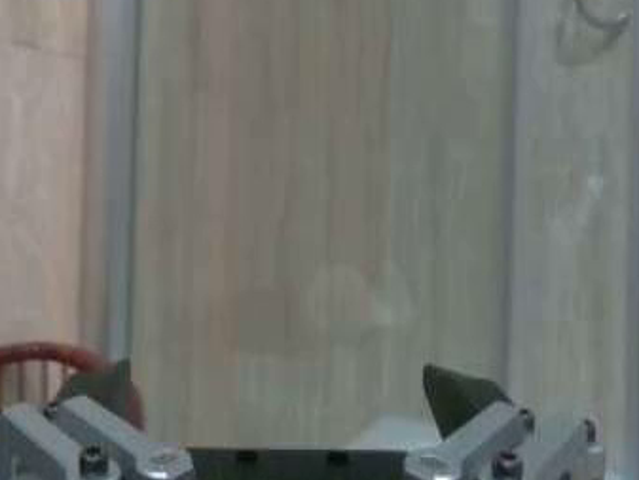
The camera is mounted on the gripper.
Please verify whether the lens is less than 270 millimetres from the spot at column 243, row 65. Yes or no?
no
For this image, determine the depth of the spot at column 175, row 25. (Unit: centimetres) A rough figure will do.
60 centimetres
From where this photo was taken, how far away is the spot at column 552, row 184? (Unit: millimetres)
475 millimetres
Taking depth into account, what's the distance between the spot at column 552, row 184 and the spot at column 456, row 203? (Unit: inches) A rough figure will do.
3 inches
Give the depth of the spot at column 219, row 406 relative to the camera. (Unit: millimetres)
592 millimetres
